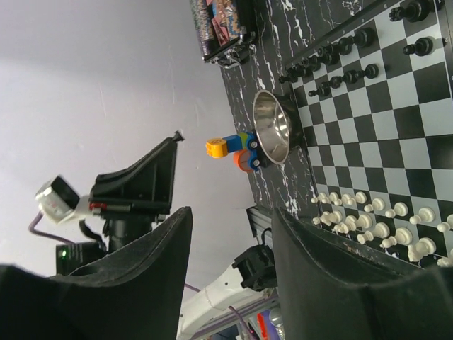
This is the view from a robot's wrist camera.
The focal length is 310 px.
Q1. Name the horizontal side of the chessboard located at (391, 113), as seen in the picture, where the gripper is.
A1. left

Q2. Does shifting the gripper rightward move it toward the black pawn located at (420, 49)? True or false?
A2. true

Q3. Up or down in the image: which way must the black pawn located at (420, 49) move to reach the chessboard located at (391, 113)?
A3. down

